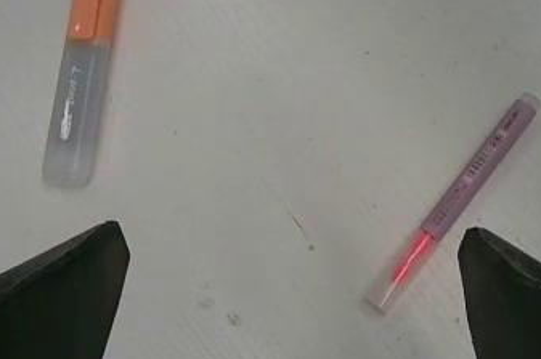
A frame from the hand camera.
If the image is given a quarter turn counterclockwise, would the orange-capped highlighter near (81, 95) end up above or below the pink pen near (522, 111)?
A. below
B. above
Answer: A
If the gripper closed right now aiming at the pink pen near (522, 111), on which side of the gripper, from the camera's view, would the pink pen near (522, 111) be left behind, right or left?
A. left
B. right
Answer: B
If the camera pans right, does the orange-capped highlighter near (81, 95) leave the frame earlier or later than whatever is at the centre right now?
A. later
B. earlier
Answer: B
